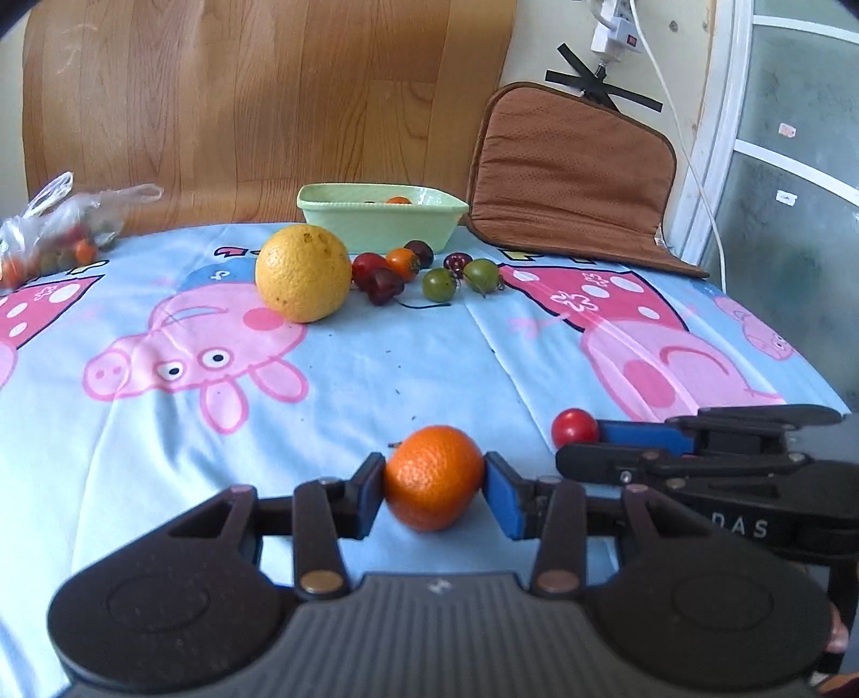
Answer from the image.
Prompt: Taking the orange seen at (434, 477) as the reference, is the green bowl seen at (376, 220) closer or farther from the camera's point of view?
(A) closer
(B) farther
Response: B

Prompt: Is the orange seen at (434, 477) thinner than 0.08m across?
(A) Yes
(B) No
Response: A

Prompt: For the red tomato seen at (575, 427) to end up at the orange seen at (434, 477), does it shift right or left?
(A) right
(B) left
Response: B

